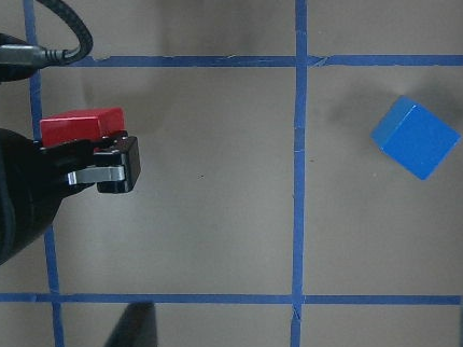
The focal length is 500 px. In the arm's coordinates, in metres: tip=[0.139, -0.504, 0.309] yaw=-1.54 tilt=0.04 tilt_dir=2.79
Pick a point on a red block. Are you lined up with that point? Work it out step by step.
Red block: pixel (78, 124)
Going straight down, the gripper lands at: (286, 142)
Gap right in the image ≈ -0.150 m
Gap up in the image ≈ 0.037 m
Image right, in the arm's axes = (cos(yaw), sin(yaw)) = (cos(-1.54), sin(-1.54)) = (0.031, -1.000)
Image up, in the arm's axes = (-sin(yaw), cos(yaw)) = (1.000, 0.031)
Move = gap right × image right + gap up × image up = -0.150 × (0.031, -1.000) + 0.037 × (1.000, 0.031) = (0.032, 0.151) m
Target = tip + move = (0.139, -0.504) + (0.032, 0.151) = (0.171, -0.353) m
Length of the move = √(0.032² + 0.151²) = 0.154 m
Lined up (within 0.02 m)? 0.154 ≥ 0.02, so no
